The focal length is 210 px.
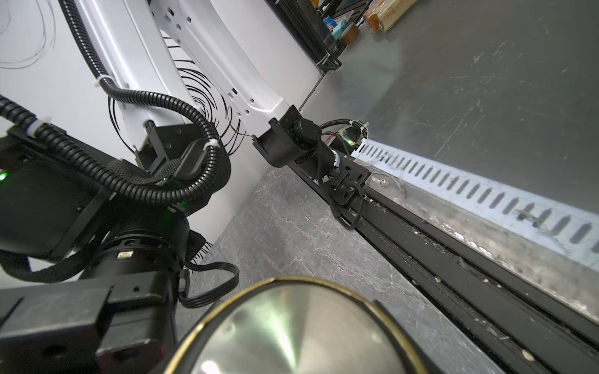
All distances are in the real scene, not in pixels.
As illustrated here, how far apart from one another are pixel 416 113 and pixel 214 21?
0.315 meters

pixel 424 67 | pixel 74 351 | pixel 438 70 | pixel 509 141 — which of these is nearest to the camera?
pixel 74 351

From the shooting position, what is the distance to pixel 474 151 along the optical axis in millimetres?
247

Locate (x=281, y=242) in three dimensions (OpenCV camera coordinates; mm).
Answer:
(-34, 102, 429)

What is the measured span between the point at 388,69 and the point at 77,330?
535 millimetres

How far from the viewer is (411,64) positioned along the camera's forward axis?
39.7cm

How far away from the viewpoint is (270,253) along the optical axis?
43.5 cm

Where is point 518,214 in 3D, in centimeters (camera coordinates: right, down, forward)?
(20.6, 2.3, 19.5)

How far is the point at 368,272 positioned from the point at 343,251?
0.048m

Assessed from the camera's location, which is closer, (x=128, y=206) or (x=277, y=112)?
(x=128, y=206)

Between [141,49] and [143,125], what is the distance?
7.3 cm

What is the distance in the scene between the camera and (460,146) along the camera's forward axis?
261mm

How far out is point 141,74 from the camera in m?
0.194

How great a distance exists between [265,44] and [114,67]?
475 mm

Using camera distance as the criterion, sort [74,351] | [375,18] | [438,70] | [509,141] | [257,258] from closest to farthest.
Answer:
[74,351] → [509,141] → [438,70] → [257,258] → [375,18]

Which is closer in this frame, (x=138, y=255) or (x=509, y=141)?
(x=138, y=255)

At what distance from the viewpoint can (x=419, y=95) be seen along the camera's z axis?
0.346 m

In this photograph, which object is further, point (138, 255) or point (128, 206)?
point (128, 206)

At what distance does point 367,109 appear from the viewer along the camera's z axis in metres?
0.426

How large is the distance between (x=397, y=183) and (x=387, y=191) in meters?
0.019

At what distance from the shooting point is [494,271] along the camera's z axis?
0.190m

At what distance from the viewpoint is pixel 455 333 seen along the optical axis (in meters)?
0.190

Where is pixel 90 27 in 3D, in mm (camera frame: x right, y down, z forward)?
(-188, -137, 189)
